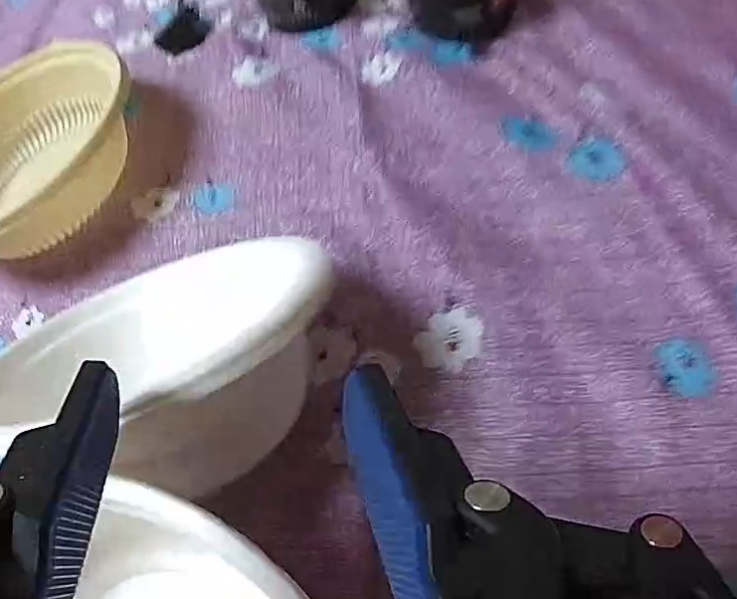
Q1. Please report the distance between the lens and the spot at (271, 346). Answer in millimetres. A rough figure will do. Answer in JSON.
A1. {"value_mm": 146}

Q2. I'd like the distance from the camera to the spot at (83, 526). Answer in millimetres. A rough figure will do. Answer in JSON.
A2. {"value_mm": 84}

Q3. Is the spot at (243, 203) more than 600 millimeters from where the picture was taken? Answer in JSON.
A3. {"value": false}

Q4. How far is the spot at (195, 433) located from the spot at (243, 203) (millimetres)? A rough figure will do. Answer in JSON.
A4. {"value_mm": 143}

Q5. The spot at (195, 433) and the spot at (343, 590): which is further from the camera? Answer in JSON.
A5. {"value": "spot at (343, 590)"}

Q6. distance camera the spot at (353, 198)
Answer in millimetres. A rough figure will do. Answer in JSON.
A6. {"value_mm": 256}

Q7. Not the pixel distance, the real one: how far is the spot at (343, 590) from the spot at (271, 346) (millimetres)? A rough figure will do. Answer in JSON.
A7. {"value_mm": 99}

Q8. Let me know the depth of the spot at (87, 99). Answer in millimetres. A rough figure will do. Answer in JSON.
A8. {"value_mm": 315}

